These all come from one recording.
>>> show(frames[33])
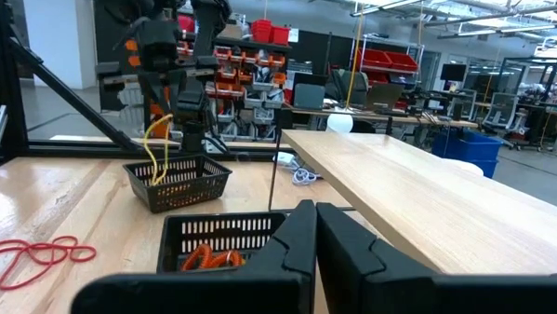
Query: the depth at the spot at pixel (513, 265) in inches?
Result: 6.7 inches
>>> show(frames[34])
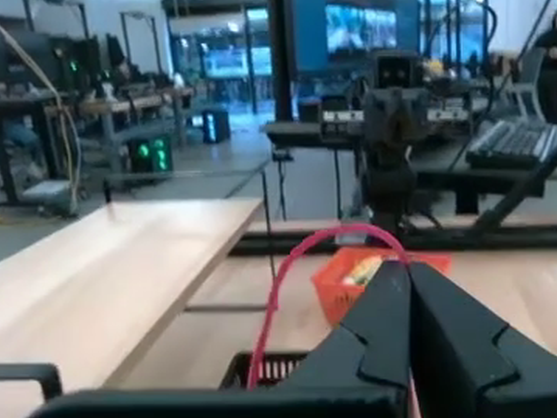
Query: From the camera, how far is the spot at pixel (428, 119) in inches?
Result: 23.2 inches
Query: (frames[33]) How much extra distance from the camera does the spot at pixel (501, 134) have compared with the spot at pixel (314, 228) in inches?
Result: 174.9 inches
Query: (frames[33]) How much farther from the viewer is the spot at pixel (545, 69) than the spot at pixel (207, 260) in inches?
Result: 151.3 inches
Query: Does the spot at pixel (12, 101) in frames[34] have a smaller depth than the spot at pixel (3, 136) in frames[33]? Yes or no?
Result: no
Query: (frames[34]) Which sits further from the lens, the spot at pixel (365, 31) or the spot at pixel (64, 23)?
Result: the spot at pixel (64, 23)
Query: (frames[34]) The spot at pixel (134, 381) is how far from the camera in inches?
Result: 22.2 inches
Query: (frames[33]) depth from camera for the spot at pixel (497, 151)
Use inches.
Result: 107.7 inches
